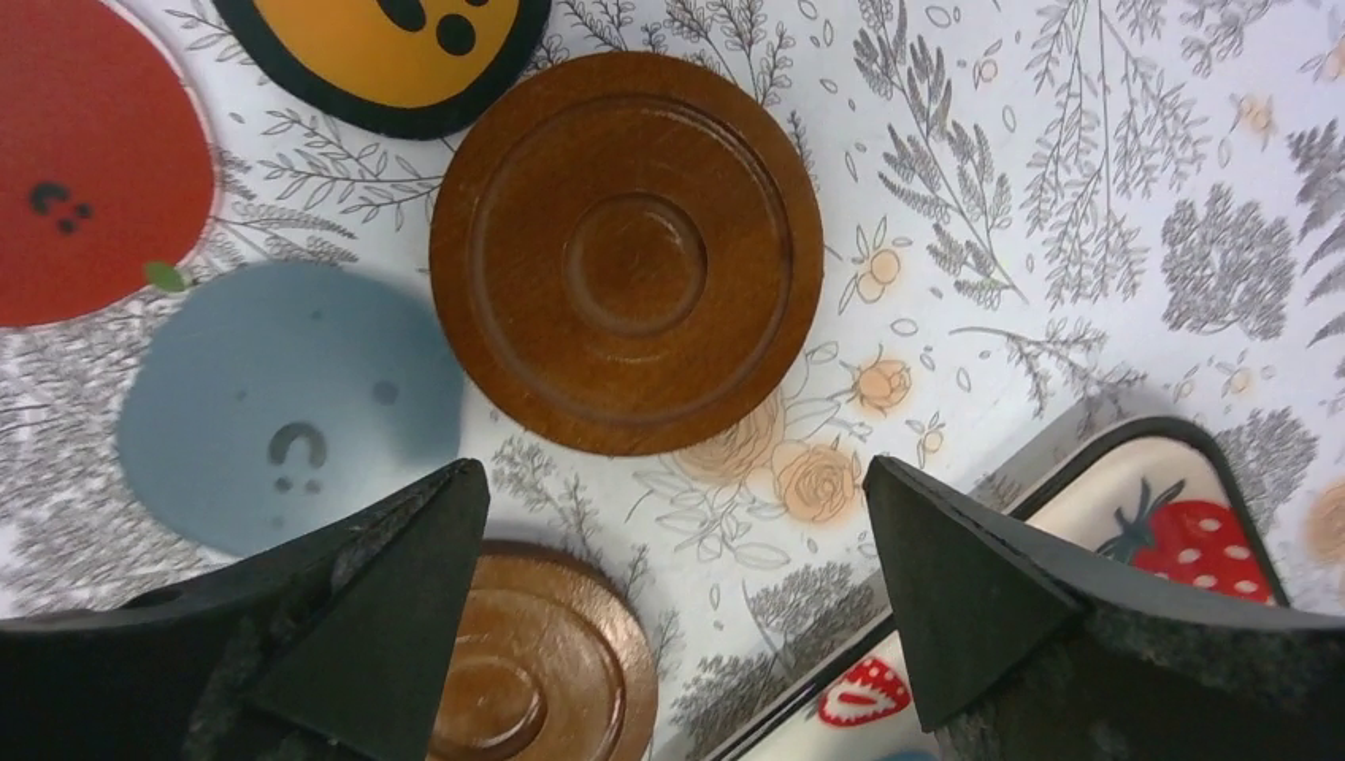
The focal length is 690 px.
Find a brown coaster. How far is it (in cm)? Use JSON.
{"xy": [628, 230], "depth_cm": 19.0}
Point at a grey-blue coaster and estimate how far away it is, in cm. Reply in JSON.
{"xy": [295, 395], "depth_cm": 18.5}
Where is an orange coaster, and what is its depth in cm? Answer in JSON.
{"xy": [105, 157], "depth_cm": 16.3}
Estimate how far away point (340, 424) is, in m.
0.189
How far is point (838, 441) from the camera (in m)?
0.228
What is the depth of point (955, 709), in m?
0.103
